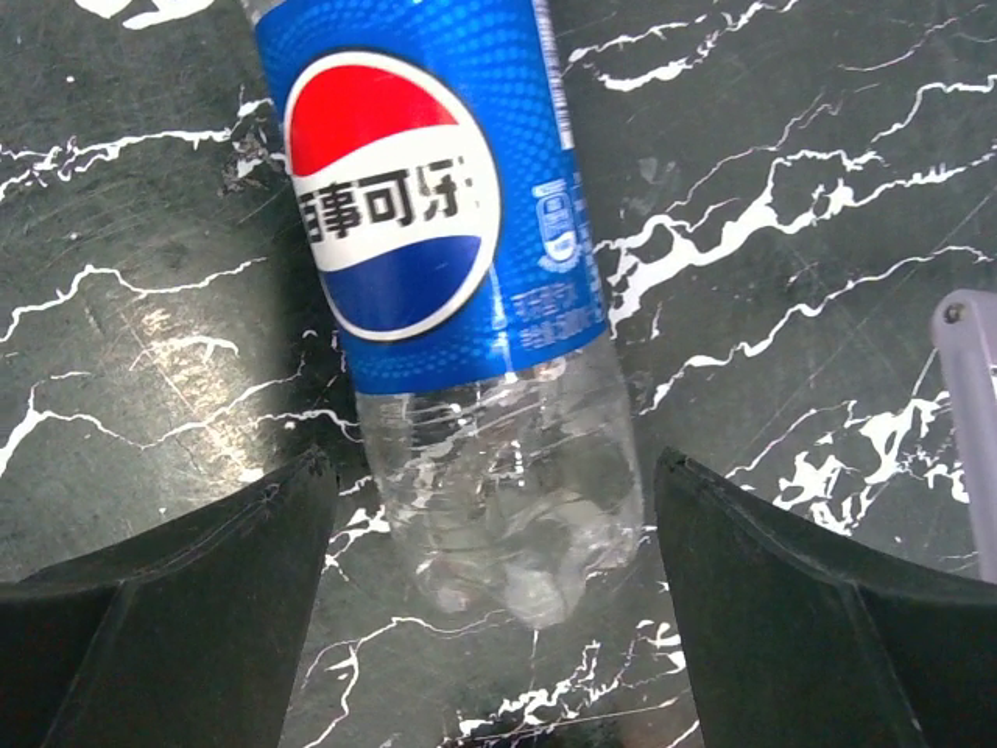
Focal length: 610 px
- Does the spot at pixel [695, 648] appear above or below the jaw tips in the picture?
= Below
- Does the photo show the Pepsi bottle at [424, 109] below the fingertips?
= No
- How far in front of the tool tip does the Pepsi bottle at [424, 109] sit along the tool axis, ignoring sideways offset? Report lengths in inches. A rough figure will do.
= 1
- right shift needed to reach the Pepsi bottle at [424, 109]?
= No
